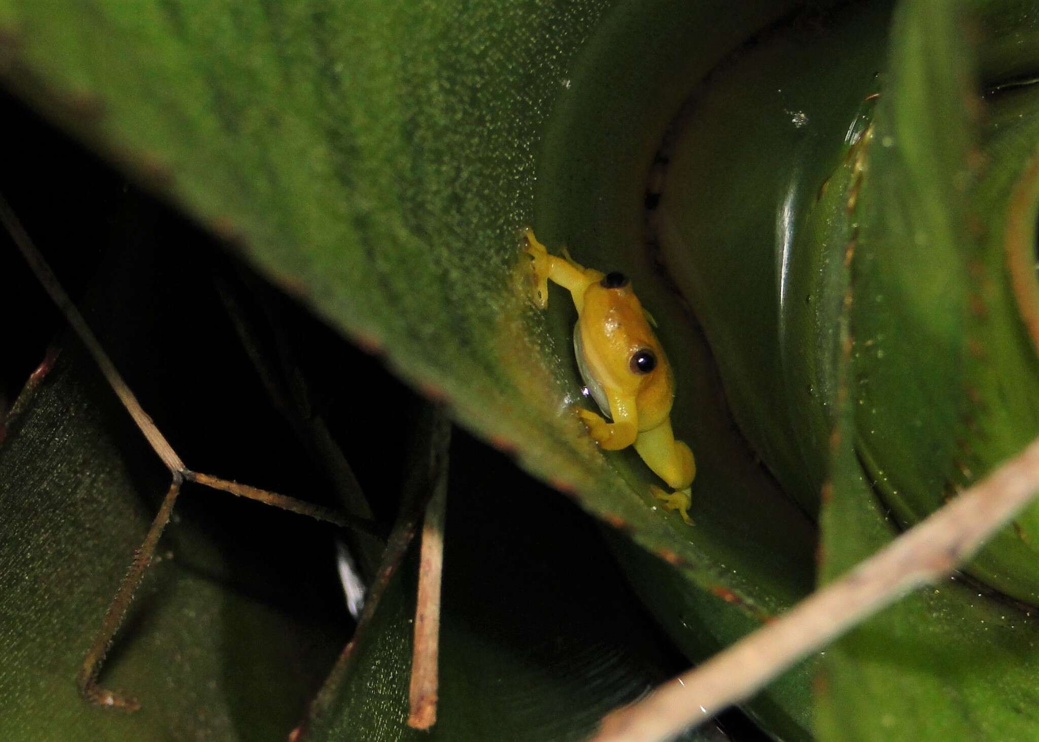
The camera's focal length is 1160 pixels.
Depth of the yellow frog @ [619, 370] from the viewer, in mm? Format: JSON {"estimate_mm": 149}
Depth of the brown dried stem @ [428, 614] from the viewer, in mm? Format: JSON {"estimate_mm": 128}
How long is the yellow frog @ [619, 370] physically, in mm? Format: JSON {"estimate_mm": 43}
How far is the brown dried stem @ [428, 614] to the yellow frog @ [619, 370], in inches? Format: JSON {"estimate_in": 1.6}
